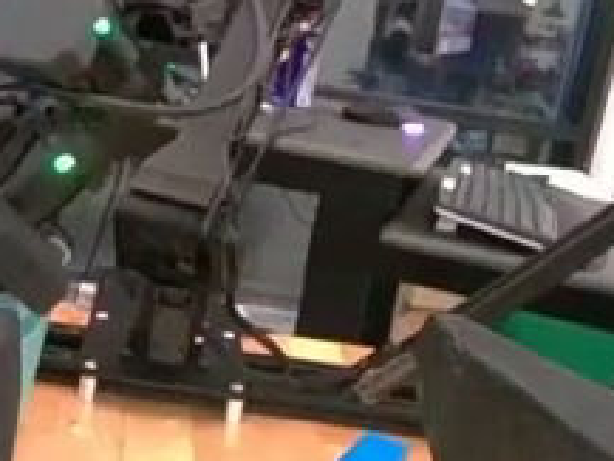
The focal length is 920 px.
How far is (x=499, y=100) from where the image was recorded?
11.872 ft

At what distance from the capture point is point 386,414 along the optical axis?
0.69 m

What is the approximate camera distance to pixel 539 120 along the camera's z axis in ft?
11.95

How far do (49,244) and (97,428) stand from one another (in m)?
0.18

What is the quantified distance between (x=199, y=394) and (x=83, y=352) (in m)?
0.09

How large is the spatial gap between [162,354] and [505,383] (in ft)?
1.98

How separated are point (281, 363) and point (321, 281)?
0.39 meters

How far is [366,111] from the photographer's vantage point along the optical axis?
1390 millimetres

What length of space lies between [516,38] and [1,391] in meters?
3.66

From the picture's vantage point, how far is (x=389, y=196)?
1072 millimetres

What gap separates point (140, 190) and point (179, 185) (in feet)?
0.09

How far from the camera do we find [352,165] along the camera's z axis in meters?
1.07

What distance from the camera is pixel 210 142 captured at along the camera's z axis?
61.8 centimetres

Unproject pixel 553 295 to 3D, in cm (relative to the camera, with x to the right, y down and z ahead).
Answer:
(25.4, 6.8, 104.0)

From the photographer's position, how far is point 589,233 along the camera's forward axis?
68.7 cm

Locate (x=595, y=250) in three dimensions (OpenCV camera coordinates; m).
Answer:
(0.196, 0.013, 0.688)

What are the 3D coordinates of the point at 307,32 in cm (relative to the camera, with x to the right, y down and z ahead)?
(-0.3, -15.4, 71.9)

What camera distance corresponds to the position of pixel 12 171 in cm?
45.8
